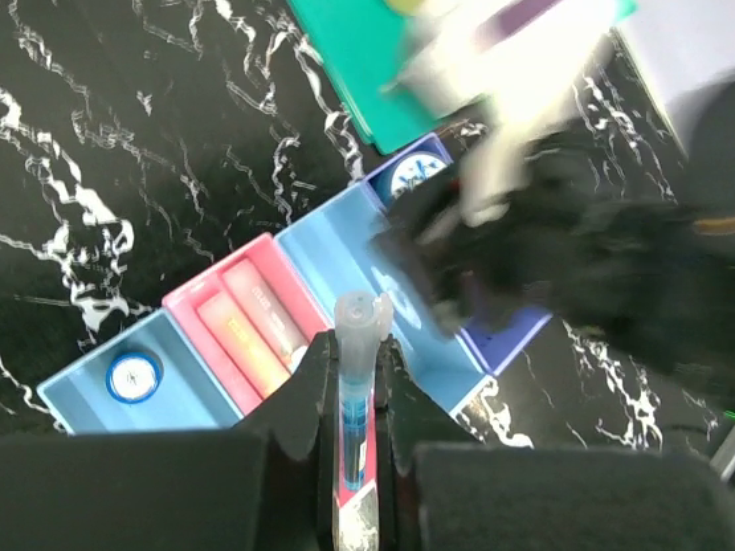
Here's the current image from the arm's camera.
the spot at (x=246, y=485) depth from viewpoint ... 4.4 centimeters
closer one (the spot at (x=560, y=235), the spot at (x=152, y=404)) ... The spot at (x=560, y=235)
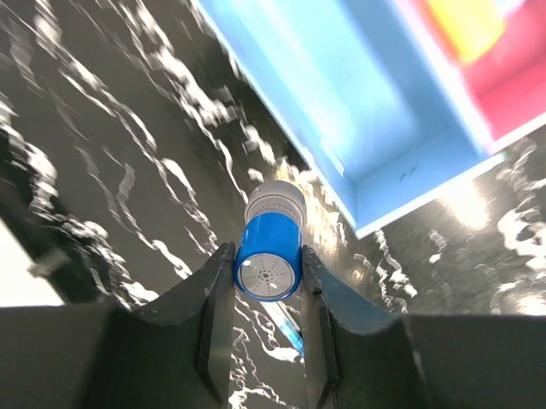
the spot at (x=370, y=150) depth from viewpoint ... 22.9 centimeters
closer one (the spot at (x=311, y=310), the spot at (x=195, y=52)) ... The spot at (x=311, y=310)
